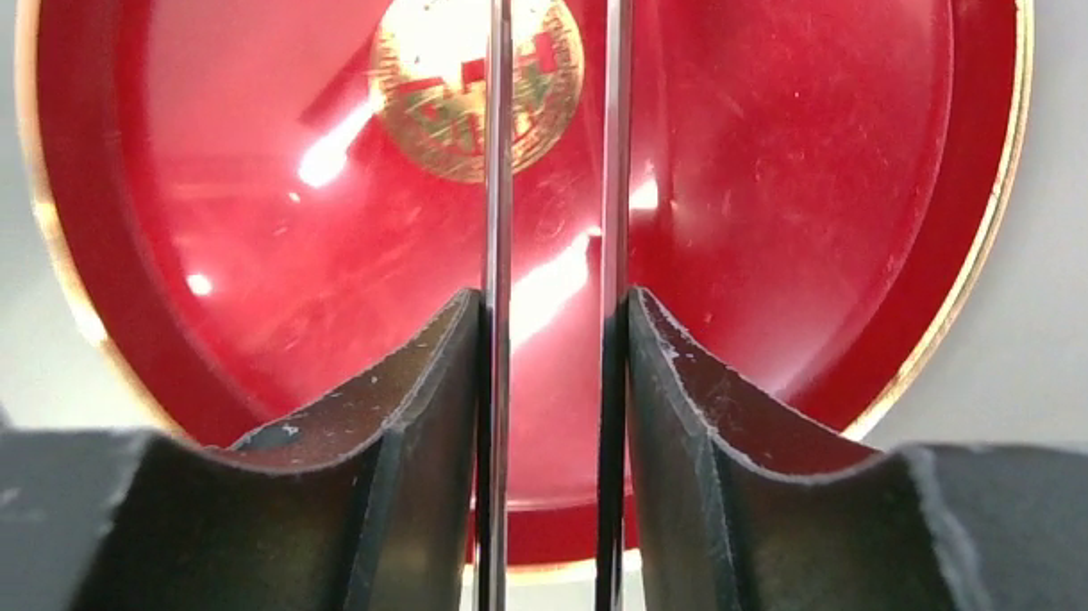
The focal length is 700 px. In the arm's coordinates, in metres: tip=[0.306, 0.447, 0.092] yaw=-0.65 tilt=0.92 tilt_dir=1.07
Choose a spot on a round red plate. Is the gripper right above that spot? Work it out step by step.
Round red plate: pixel (256, 158)
Going straight down, the gripper lands at: (599, 282)
Error right in the picture ~ -0.120 m
Error up in the picture ~ 0.041 m
Picture right, in the arm's axes = (cos(yaw), sin(yaw)) = (cos(-0.65), sin(-0.65)) = (0.796, -0.605)
Picture up, in the arm's axes = (-sin(yaw), cos(yaw)) = (0.605, 0.796)
Move = error right * picture right + error up * picture up = -0.120 * (0.796, -0.605) + 0.041 * (0.605, 0.796) = (-0.071, 0.105) m
Target = tip + move = (0.306, 0.447) + (-0.071, 0.105) = (0.235, 0.552) m
Length of the move = sqrt((-0.071)**2 + 0.105**2) = 0.127 m
Lined up (within 0.02 m)? 0.127 >= 0.02, so no
